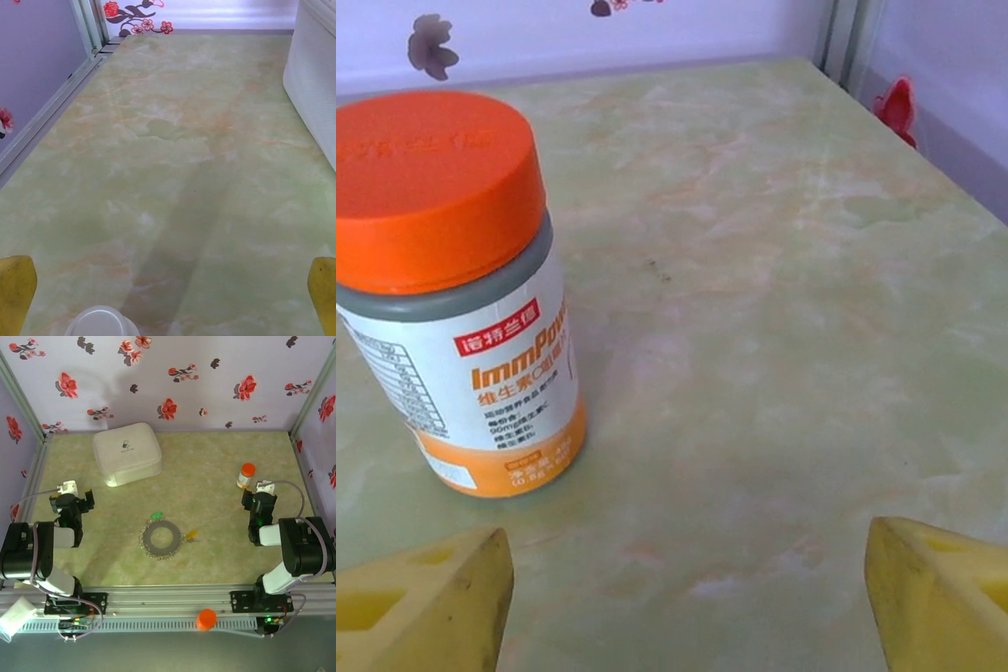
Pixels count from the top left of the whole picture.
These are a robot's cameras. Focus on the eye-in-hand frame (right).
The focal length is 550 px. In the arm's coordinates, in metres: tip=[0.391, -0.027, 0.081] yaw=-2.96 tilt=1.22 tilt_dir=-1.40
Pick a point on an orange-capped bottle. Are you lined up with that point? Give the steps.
Orange-capped bottle: at (437, 279)
Going straight down, the gripper lands at: (684, 666)
Offset right in the image ≈ -0.048 m
Offset up in the image ≈ 0.042 m
Image right, in the arm's axes = (cos(yaw), sin(yaw)) = (cos(-2.96), sin(-2.96)) = (-0.984, -0.181)
Image up, in the arm's axes = (-sin(yaw), cos(yaw)) = (0.181, -0.984)
Move = offset right × image right + offset up × image up = -0.048 × (-0.984, -0.181) + 0.042 × (0.181, -0.984) = (0.055, -0.033) m
Goal = tip + move = (0.391, -0.027) + (0.055, -0.033) = (0.446, -0.060) m
Distance to move = √(0.055² + (-0.033)²) = 0.064 m
Lined up (within 0.02 m)? 0.064 ≥ 0.02, so no
